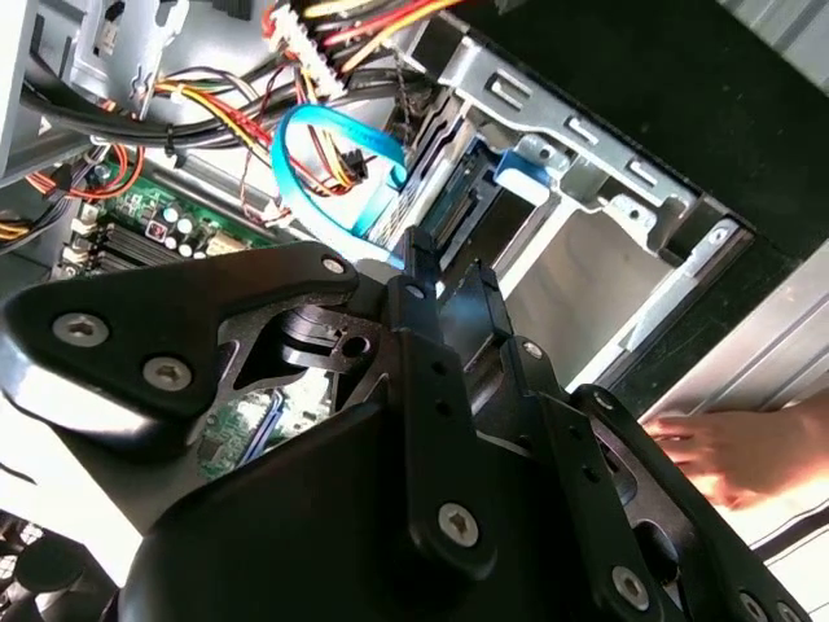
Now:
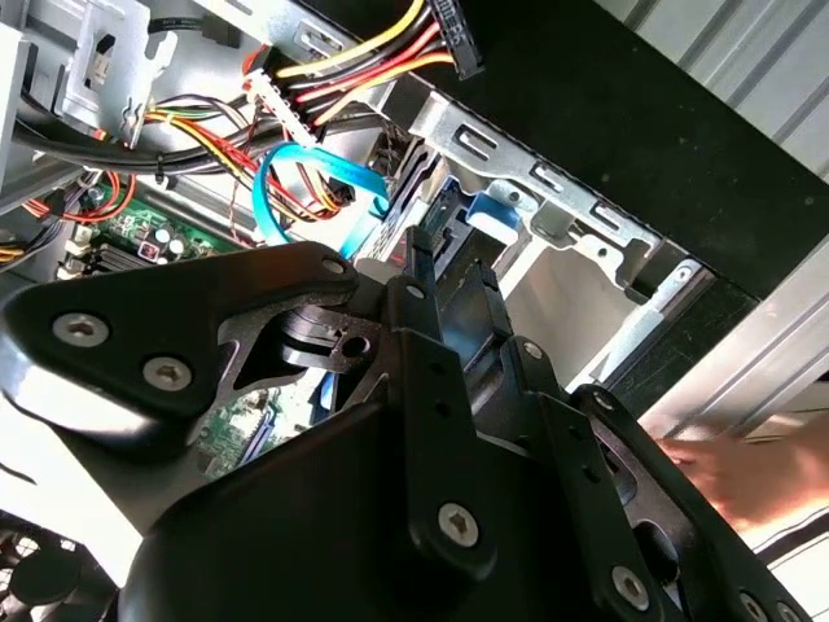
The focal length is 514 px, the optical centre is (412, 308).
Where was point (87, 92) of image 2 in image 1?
[95, 60]
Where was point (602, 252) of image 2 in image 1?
[634, 214]
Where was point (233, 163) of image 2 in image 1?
[247, 135]
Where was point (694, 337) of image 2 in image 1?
[731, 302]
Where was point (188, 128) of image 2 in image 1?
[200, 99]
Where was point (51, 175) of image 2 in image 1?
[57, 149]
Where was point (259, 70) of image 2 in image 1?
[286, 7]
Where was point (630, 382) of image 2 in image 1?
[662, 350]
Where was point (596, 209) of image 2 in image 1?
[631, 164]
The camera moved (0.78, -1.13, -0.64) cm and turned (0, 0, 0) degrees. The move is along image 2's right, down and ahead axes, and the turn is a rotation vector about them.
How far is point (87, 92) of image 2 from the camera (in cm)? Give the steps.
Match in image 1: (95, 60)
Lens distortion: small
Without the rotation = (95, 60) rotated by (0, 0, 0) degrees = (95, 60)
Parallax in y = 60 - 92 = -32 px
Pixels from centre = 60 - 308 = -248 px
Depth = (focal length * move down - pixels from centre * move ahead) / parallax = (514 * (-1.13) - (-248) * (-0.64)) / (-32) = (-580.82 - 158.72) / (-32) = -739.54 / (-32) = 23.1 cm
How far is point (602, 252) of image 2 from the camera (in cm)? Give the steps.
Match in image 1: (634, 214)
Lens distortion: small
Without the rotation = (634, 214) rotated by (0, 0, 0) degrees = (634, 214)
Parallax in y = 214 - 252 = -38 px
Pixels from centre = 214 - 308 = -94 px
Depth = (focal length * move down - pixels from centre * move ahead) / parallax = (514 * (-1.13) - (-94) * (-0.64)) / (-38) = (-580.82 - 60.16) / (-38) = -640.98 / (-38) = 16.9 cm
